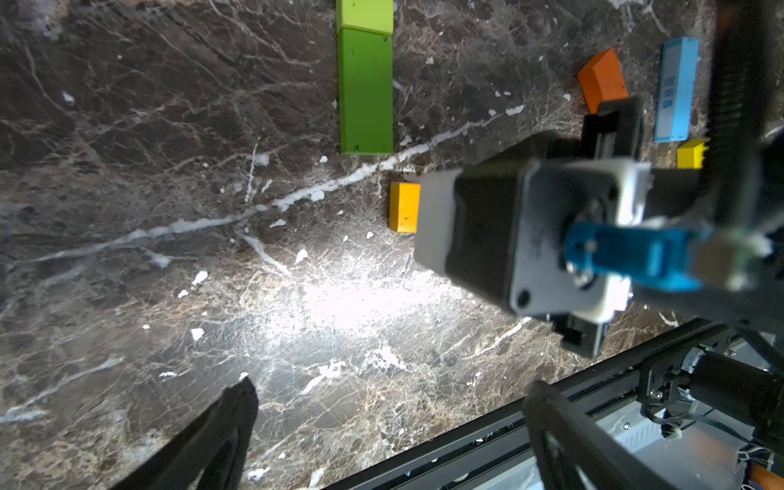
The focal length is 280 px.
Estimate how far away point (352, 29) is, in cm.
15.0
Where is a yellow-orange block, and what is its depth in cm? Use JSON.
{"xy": [404, 196], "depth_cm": 17.4}
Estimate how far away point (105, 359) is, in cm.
14.1
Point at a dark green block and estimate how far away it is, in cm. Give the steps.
Location: (363, 48)
Edges: (339, 91), (392, 91)
Apparent span = 392 - 339 = 53 px
True span: about 3.1 cm
Distance = focal length * true span / apparent span = 280 * 3.1 / 53 = 16.4 cm
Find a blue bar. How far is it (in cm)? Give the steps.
Location: (682, 50)
Edges: (659, 88), (693, 92)
Apparent span = sqrt((693 - 659)^2 + (92 - 88)^2) = 34 px
True span: about 3.2 cm
Distance = focal length * true span / apparent span = 280 * 3.2 / 34 = 26.4 cm
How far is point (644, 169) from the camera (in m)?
0.07
